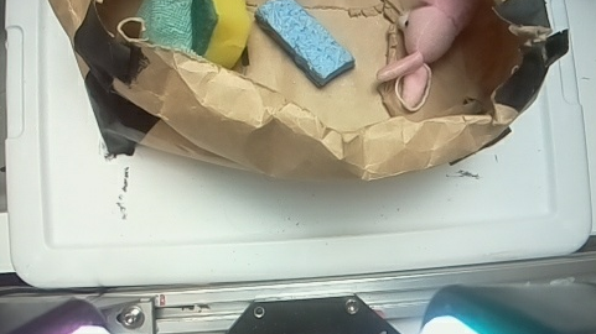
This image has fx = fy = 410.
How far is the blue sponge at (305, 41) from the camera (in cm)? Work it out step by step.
True size ≈ 7.0 cm
Endpoints: (266, 2), (338, 74)
Size in pixels = √((338 - 266)² + (74 - 2)²) = 102 px
Depth = focal length × true size / size in pixels = 410 × 7.0 / 102 = 28.1 cm
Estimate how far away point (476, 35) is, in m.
0.26
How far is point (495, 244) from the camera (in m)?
0.29
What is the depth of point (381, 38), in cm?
29.1
